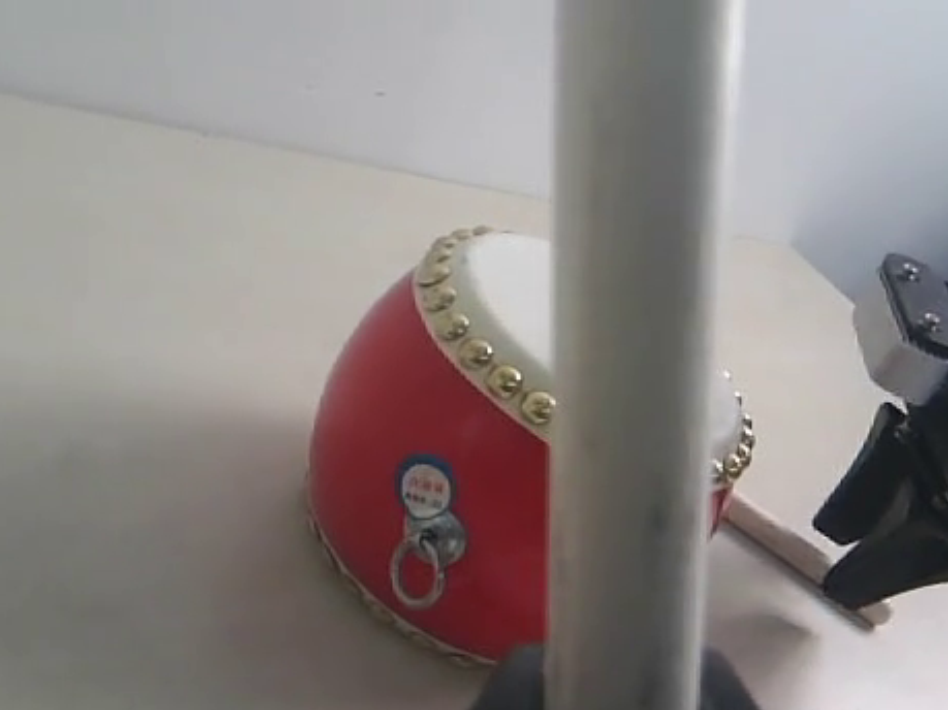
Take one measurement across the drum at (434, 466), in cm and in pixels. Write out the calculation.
Real size ≈ 13.1 cm
Endpoints: (418, 643), (456, 232)
Size in pixels = sqrt((456 - 418)^2 + (643 - 232)^2) = 413 px
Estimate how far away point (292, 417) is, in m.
0.383
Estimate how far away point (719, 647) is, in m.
0.424
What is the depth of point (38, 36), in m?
0.440
